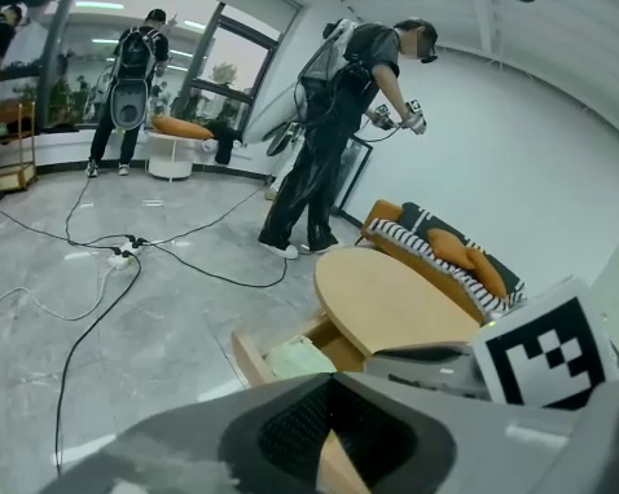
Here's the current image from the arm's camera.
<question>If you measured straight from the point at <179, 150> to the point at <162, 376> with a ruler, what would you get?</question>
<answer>~2.15 meters</answer>
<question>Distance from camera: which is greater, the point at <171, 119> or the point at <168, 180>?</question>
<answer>the point at <168, 180></answer>
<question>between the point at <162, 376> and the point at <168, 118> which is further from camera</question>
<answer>the point at <168, 118></answer>
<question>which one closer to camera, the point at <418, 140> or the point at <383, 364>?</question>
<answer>the point at <383, 364></answer>
